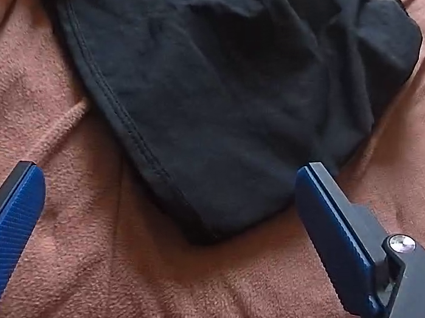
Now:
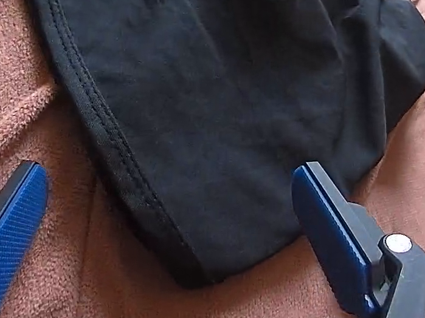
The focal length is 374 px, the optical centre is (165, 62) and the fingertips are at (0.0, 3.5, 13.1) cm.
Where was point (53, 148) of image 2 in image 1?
[89, 144]
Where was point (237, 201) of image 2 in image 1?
[234, 175]
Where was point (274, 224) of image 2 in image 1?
[268, 193]
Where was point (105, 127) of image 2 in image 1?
[124, 124]
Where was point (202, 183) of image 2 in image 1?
[203, 161]
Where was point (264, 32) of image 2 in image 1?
[248, 46]
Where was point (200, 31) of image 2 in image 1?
[196, 52]
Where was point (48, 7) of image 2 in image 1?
[78, 47]
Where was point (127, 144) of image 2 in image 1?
[141, 134]
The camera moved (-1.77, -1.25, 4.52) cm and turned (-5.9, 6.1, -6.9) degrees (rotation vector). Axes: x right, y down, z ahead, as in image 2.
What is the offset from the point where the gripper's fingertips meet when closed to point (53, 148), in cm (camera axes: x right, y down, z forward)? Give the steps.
Match in image 1: (89, 144)
Lens distortion: small
Without the rotation = (89, 144) rotated by (5.9, -6.1, 6.9) degrees = (41, 94)
Shift in y = 94 − 148 = -54 px
Pixels from centre = 94 − 62 = 32 px
Depth = (focal length × move down − pixels from centre × move ahead) / shift = (374 × (-1.25) − 32 × 4.52) / (-54) = (-467.5 − 144.64) / (-54) = -612.14 / (-54) = 11.3 cm
Right of the camera ≈ -3.6 cm
Down from the camera ≈ 2.8 cm
Offset = (right, down, depth) − fingertips = (-3.6, 2.8, 11.3) − (0.0, 3.5, 13.1) = (-3.6, -0.7, -1.8) cm
Would the fingertips close on that exact spot? maybe
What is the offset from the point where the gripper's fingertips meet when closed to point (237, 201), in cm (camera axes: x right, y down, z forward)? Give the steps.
Match in image 1: (234, 175)
Lens distortion: large, but it mostly cancels out here
Without the rotation = (234, 175) rotated by (5.9, -6.1, 6.9) degrees = (181, 138)
Shift in y = 138 − 201 = -63 px
Pixels from centre = 138 − 62 = 76 px
Depth = (focal length × move down − pixels from centre × move ahead) / shift = (374 × (-1.25) − 76 × 4.52) / (-63) = (-467.5 − 343.52) / (-63) = -811.02 / (-63) = 12.9 cm
Right of the camera ≈ 2.6 cm
Down from the camera ≈ 5.1 cm
Offset = (right, down, depth) − fingertips = (2.6, 5.1, 12.9) − (0.0, 3.5, 13.1) = (2.6, 1.6, -0.2) cm
Would the fingertips close on that exact spot? maybe
